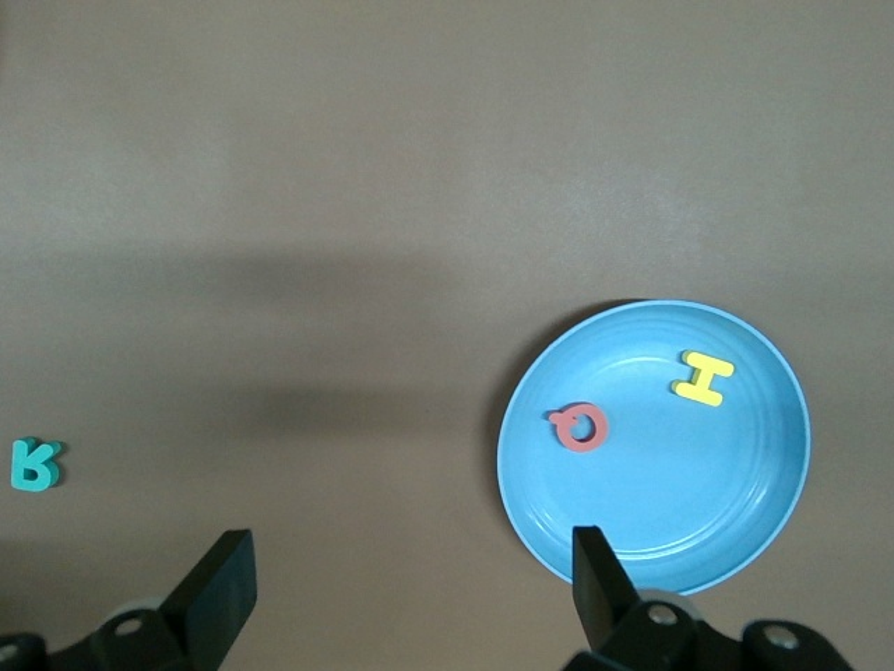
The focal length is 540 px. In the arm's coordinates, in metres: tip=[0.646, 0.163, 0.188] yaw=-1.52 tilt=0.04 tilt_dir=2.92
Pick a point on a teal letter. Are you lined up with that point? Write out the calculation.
Teal letter: at (35, 471)
Spot straight below the gripper: (433, 385)
Gap right in the image: about -0.268 m
Gap up in the image: about -0.056 m
Image right, in the arm's axes = (cos(yaw), sin(yaw)) = (cos(-1.52), sin(-1.52)) = (0.051, -0.999)
Image up, in the arm's axes = (-sin(yaw), cos(yaw)) = (0.999, 0.051)
Move = gap right * image right + gap up * image up = -0.268 * (0.051, -0.999) + (-0.056) * (0.999, 0.051) = (-0.070, 0.265) m
Target = tip + move = (0.646, 0.163) + (-0.070, 0.265) = (0.576, 0.428) m
Length of the move = sqrt((-0.070)^2 + 0.265^2) = 0.274 m
Lined up (within 0.02 m)? 0.274 >= 0.02, so no
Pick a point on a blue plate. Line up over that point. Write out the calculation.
Blue plate: at (690, 485)
Spot straight below the gripper: (433, 385)
Gap right in the image: about 0.170 m
Gap up in the image: about -0.071 m
Image right, in the arm's axes = (cos(yaw), sin(yaw)) = (cos(-1.52), sin(-1.52)) = (0.051, -0.999)
Image up, in the arm's axes = (-sin(yaw), cos(yaw)) = (0.999, 0.051)
Move = gap right * image right + gap up * image up = 0.170 * (0.051, -0.999) + (-0.071) * (0.999, 0.051) = (-0.062, -0.173) m
Target = tip + move = (0.646, 0.163) + (-0.062, -0.173) = (0.584, -0.010) m
Length of the move = sqrt((-0.062)^2 + (-0.173)^2) = 0.184 m
Lined up already (within 0.02 m)? 0.184 >= 0.02, so no
